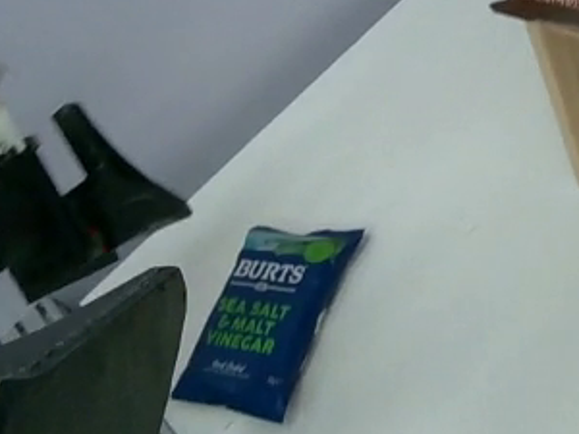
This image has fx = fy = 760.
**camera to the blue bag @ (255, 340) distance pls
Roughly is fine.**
68 cm

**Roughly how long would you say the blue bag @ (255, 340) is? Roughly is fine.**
17 cm

